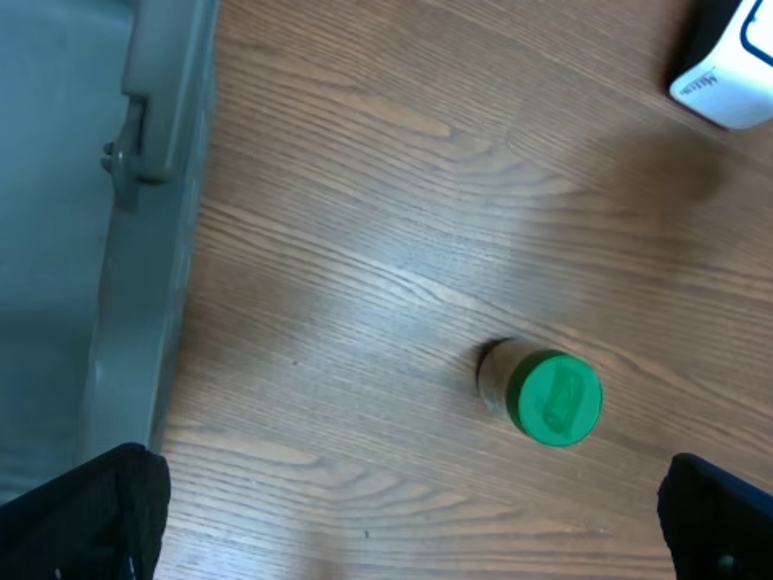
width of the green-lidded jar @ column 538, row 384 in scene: 5.9 centimeters
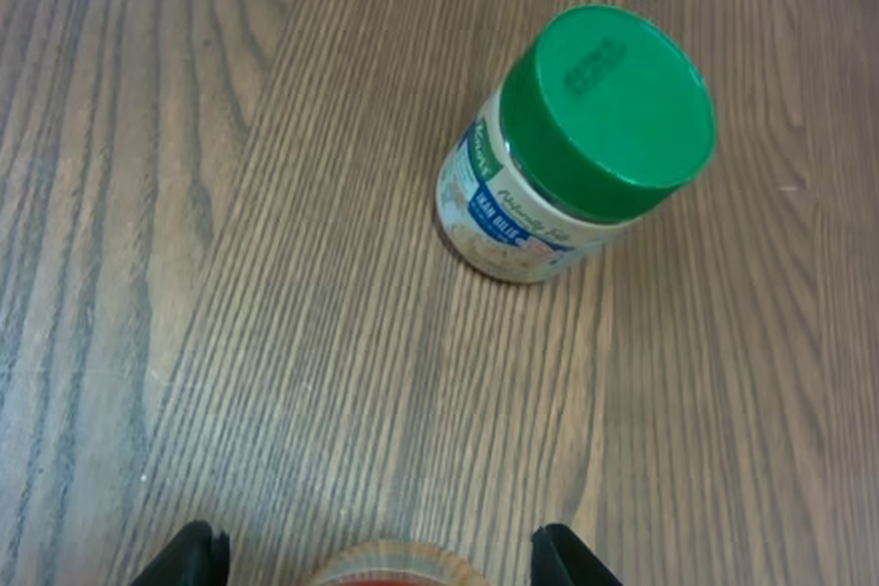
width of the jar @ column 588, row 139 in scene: 6.0 centimeters
